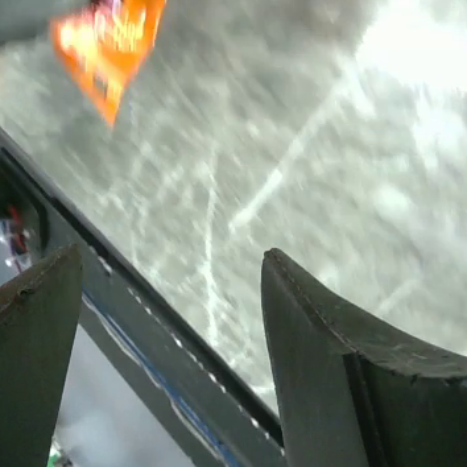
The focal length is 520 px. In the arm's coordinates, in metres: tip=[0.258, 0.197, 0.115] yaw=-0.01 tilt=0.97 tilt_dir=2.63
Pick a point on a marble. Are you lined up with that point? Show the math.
Marble: pixel (363, 98)
Going straight down, the gripper lands at: (377, 169)
Error right in the picture: about -0.011 m
Error up in the picture: about 0.027 m
Picture right, in the arm's axes = (cos(yaw), sin(yaw)) = (cos(-0.01), sin(-0.01)) = (1.000, -0.010)
Picture up, in the arm's axes = (-sin(yaw), cos(yaw)) = (0.010, 1.000)
Move = error right * picture right + error up * picture up = -0.011 * (1.000, -0.010) + 0.027 * (0.010, 1.000) = (-0.011, 0.027) m
Goal = tip + move = (0.258, 0.197) + (-0.011, 0.027) = (0.247, 0.224) m
Distance to move = sqrt((-0.011)^2 + 0.027^2) = 0.029 m
Lined up (within 0.02 m)? 0.029 >= 0.02, so no
